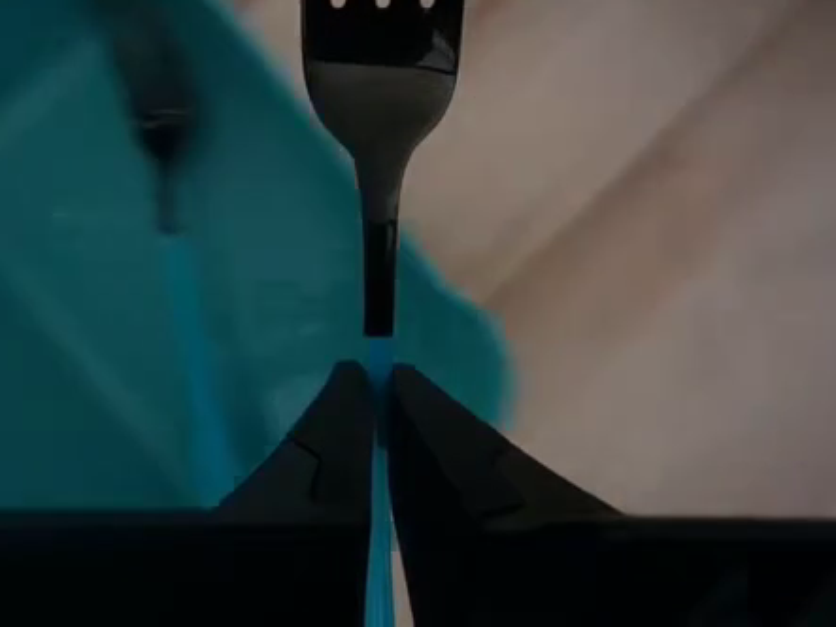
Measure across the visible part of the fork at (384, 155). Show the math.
Actual size ≈ 5.2 cm
Edge pixels: (384, 6), (384, 337)
Size in the image = 337 − 6 = 331 px
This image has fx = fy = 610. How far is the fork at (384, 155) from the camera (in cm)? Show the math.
Distance from the camera = focal length × actual size / size in the image = 610 × 5.2 / 331 = 9.6 cm
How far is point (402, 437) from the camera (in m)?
0.09
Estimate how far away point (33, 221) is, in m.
0.23
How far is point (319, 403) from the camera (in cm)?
8.7
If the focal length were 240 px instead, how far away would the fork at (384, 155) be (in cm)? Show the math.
Distance from the camera = focal length × actual size / size in the image = 240 × 5.2 / 331 = 3.8 cm
